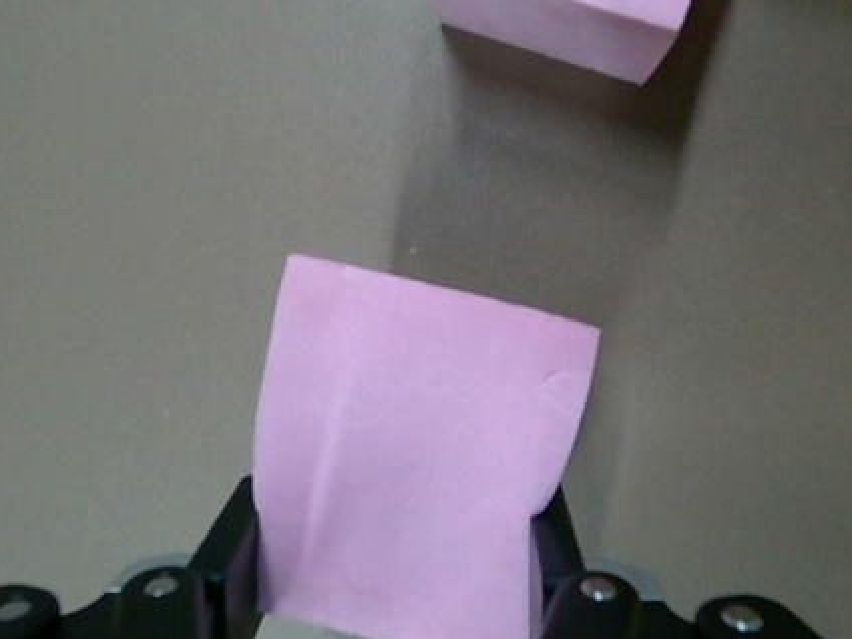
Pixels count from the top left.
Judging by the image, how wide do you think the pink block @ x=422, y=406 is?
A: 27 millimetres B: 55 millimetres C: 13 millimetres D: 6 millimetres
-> B: 55 millimetres
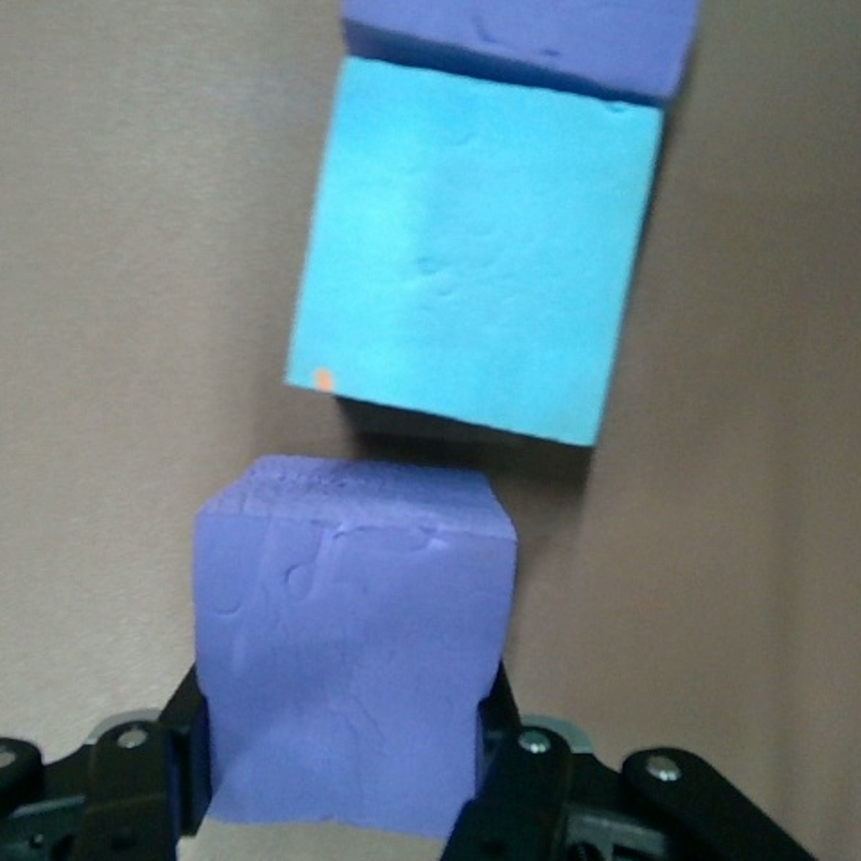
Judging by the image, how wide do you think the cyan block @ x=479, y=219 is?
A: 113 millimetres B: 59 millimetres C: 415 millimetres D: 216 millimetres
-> B: 59 millimetres
